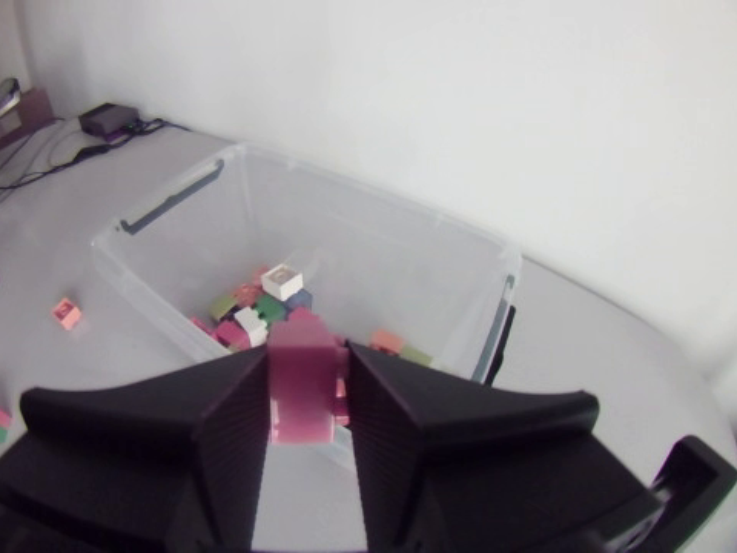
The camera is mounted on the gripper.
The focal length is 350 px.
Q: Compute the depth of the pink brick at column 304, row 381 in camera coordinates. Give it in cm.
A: I'd say 9.4 centimetres.
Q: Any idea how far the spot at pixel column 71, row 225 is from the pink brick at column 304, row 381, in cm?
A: About 63.9 centimetres apart.
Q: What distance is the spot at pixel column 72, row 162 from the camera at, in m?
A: 0.603 metres from the camera.
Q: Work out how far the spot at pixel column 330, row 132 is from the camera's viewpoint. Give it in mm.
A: Roughly 562 millimetres from the viewpoint.
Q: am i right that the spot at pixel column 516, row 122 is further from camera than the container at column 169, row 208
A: yes
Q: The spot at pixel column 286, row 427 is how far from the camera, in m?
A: Its depth is about 0.096 metres.
